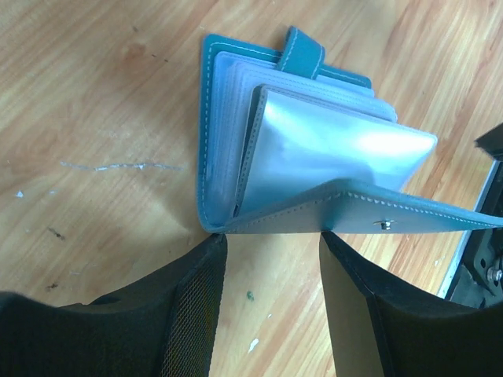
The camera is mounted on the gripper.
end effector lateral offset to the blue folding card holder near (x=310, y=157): 1.6 cm right
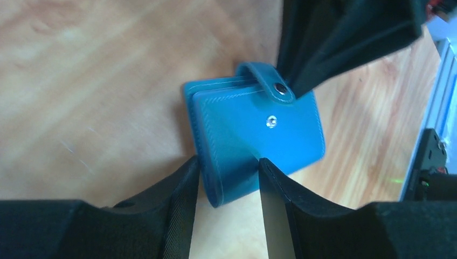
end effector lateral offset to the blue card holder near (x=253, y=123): 1.3 cm right
